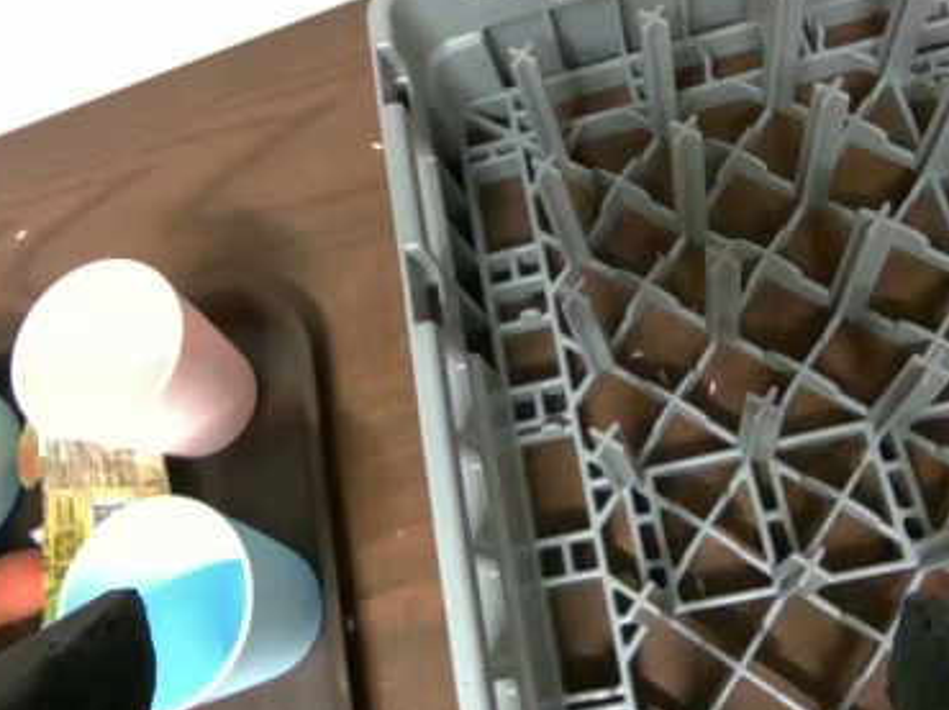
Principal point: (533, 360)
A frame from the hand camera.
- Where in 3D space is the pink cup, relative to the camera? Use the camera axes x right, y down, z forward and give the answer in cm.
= (-17.9, 0.4, 37.4)
